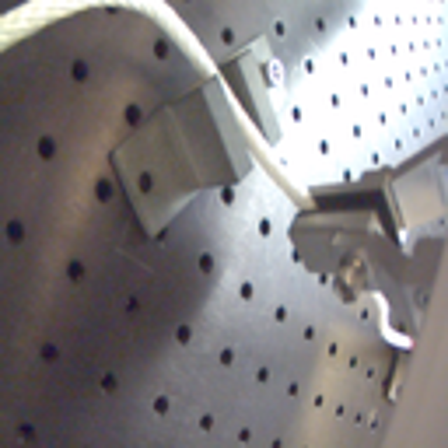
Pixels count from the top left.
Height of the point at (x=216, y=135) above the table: 24mm
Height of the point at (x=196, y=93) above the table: 24mm
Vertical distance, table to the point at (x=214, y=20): 0mm
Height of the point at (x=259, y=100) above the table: 27mm
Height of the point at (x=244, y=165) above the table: 27mm
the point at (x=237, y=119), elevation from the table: 23mm
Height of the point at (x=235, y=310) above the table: 0mm
